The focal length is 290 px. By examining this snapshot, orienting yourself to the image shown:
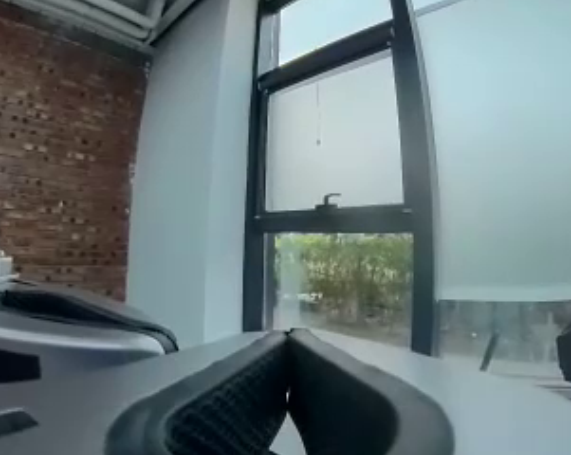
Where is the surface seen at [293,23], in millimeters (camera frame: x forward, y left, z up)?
(1561, -46, 1310)

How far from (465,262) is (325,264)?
64.5 cm

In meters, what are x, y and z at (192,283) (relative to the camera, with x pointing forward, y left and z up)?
(1.471, 0.486, -0.300)

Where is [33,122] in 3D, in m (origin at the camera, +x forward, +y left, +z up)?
(1.539, 1.788, 0.681)

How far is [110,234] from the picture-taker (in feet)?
6.719

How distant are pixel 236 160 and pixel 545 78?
1489 millimetres

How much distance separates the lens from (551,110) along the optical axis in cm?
74.4

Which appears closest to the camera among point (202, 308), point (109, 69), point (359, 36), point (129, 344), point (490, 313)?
point (129, 344)

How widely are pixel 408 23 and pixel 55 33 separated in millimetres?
2471

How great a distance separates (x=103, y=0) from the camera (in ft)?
4.715

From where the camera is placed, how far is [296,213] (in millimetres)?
1425

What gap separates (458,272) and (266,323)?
1067mm

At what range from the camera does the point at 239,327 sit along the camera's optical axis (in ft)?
5.144

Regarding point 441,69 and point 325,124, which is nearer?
point 441,69

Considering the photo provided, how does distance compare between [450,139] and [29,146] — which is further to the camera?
[29,146]

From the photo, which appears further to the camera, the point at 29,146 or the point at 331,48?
the point at 29,146

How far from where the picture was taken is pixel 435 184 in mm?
1012

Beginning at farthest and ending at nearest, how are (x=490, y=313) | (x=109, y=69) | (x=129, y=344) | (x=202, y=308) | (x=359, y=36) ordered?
(x=109, y=69) > (x=202, y=308) > (x=359, y=36) > (x=490, y=313) > (x=129, y=344)

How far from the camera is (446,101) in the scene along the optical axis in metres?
1.003

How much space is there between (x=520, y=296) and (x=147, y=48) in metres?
3.036

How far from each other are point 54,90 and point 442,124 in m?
2.503

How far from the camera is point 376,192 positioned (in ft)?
3.884

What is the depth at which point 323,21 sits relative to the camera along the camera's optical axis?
1403mm
